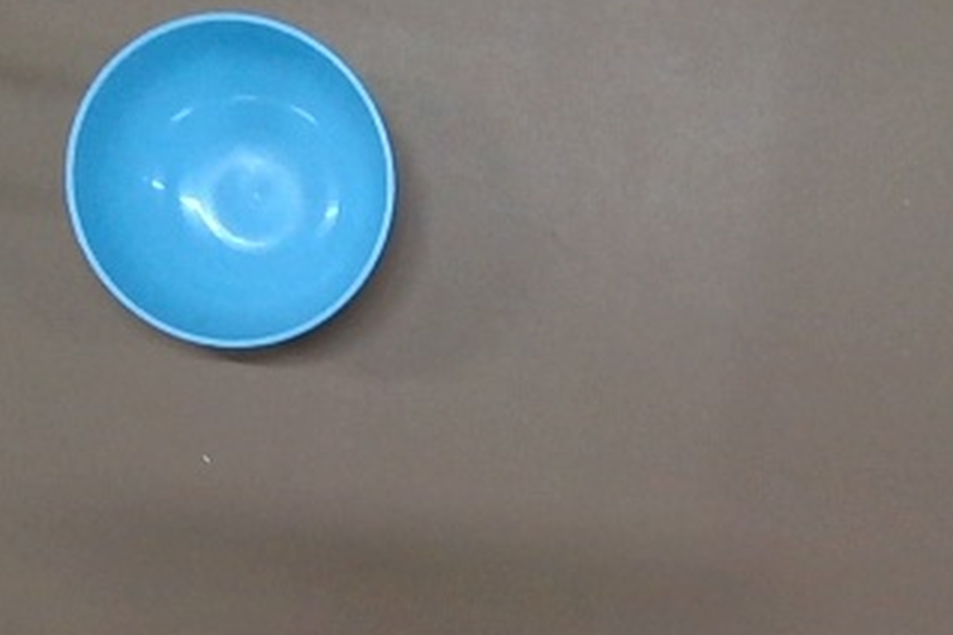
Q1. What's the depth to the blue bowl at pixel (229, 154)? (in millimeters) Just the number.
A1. 509

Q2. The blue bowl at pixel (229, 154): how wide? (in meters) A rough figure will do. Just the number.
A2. 0.13

